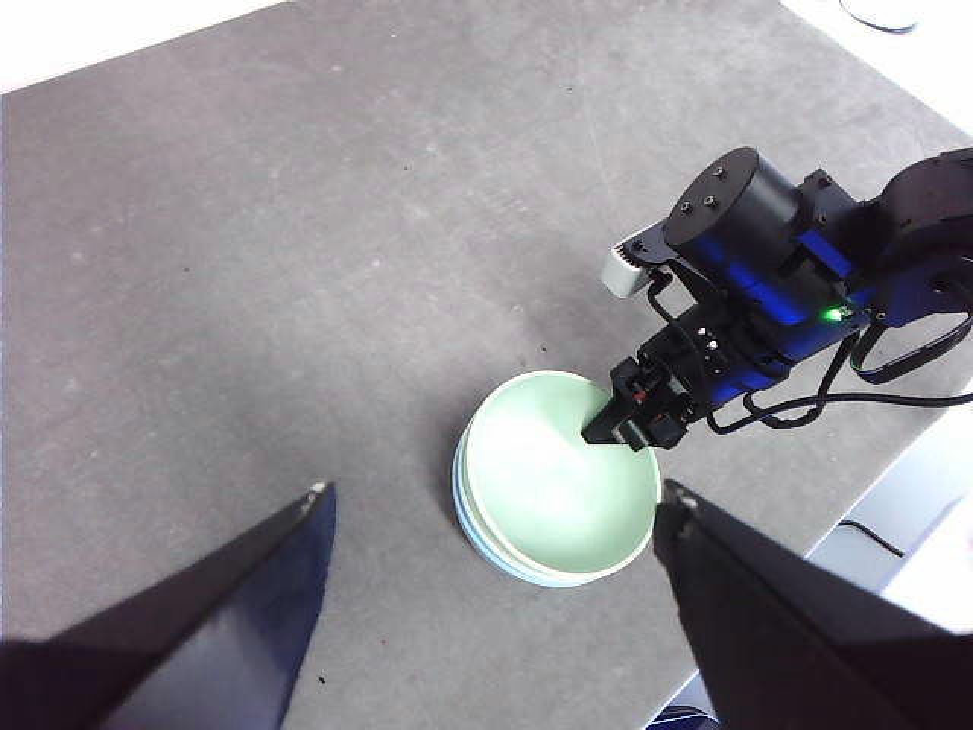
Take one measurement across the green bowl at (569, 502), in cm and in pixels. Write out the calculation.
Physical size ≈ 14.6 cm
Edges: (494, 391), (625, 564)
Apparent size = √((625 − 494)² + (564 − 391)²) = 217 px
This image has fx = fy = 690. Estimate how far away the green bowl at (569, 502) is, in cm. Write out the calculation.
Distance from the camera = focal length × physical size / apparent size = 690 × 14.6 / 217 = 46.4 cm
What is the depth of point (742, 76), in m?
0.86
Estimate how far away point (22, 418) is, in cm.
51.0
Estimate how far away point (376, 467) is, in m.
0.52
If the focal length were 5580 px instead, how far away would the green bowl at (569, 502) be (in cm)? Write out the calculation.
Distance from the camera = focal length × physical size / apparent size = 5580 × 14.6 / 217 = 375.4 cm
